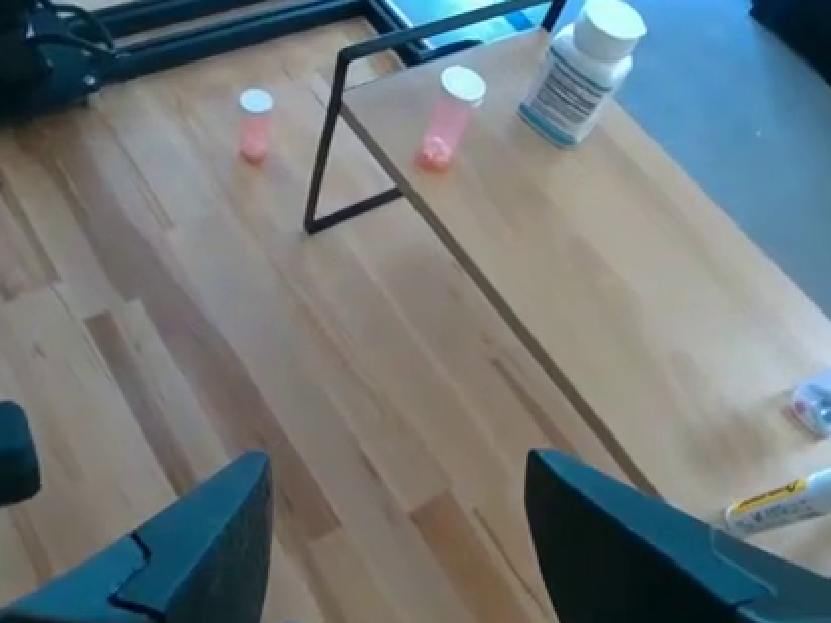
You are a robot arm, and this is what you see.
**how far should the hand go to the side and up or down to be in front of the pink bottle at (x=462, y=93)**
Along its own axes, the gripper should go toward the pink bottle at (x=462, y=93) by 5.9 cm to the right and 7.1 cm up.

**Left of the end effector or right of it, where's the white-capped bottle at (x=587, y=63)?**
From the hand's current position, the white-capped bottle at (x=587, y=63) is to the right.

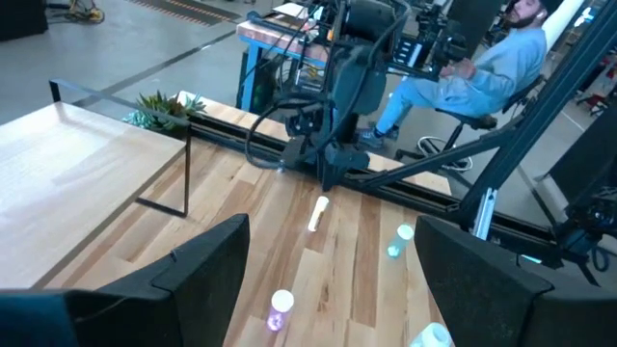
**how far should the hand go to the side and up or down to be in front of the pink-lit vial at (x=283, y=297)**
Along its own axes, the gripper should go toward the pink-lit vial at (x=283, y=297) by 4.4 cm to the left and 21.7 cm down.

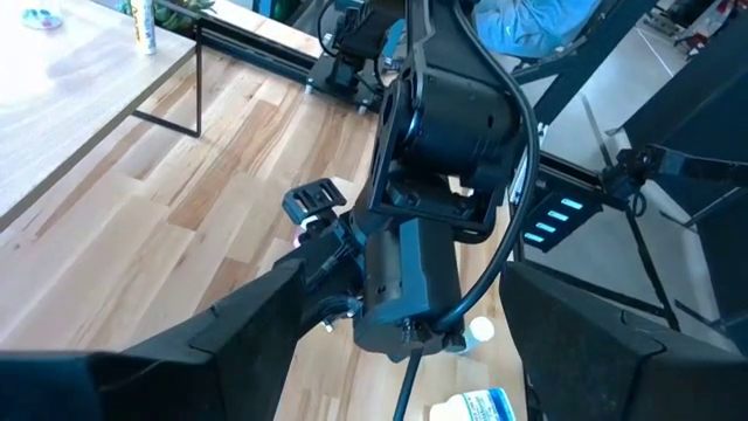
**how far should the hand go to the side and up or down to be in front of the slim white bottle at (x=142, y=25)**
Along its own axes, the gripper should go toward the slim white bottle at (x=142, y=25) by 25.3 cm to the left and 10.6 cm up.

